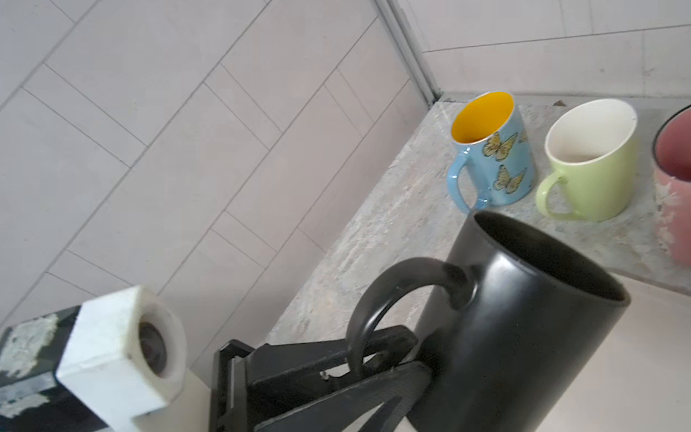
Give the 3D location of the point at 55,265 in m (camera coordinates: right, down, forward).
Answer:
(-0.403, 0.070, 0.574)

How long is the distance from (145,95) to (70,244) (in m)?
0.223

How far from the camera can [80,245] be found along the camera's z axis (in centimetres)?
58.3

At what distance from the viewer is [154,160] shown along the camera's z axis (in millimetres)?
613

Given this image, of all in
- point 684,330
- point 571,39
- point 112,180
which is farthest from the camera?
point 112,180

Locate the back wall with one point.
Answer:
[610, 8]

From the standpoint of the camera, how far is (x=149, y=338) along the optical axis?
13.3cm

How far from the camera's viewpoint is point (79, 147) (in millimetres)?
569

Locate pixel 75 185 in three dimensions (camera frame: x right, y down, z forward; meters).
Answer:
(-0.363, -0.032, 0.572)

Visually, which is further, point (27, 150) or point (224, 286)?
point (224, 286)

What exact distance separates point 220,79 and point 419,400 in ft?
1.938

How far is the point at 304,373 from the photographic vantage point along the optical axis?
0.166 metres

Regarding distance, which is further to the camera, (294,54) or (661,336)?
(294,54)

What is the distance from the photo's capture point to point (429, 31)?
2.368 feet

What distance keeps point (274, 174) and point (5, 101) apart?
33.3cm

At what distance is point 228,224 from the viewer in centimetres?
68.1

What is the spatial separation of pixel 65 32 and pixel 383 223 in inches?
18.52

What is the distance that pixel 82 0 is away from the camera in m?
0.552
